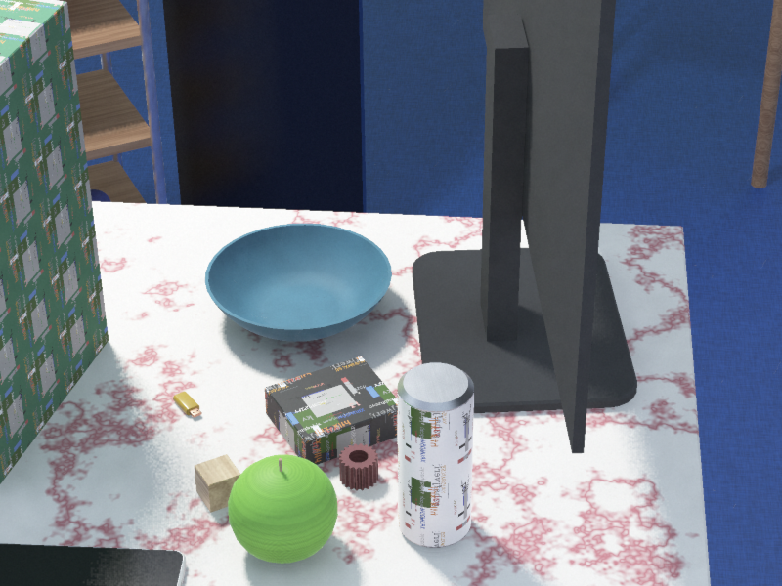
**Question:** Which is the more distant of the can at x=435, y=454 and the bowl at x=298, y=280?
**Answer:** bowl

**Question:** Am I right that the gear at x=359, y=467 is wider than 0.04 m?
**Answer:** nope

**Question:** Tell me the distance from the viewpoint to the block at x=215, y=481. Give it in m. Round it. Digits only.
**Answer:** 1.3

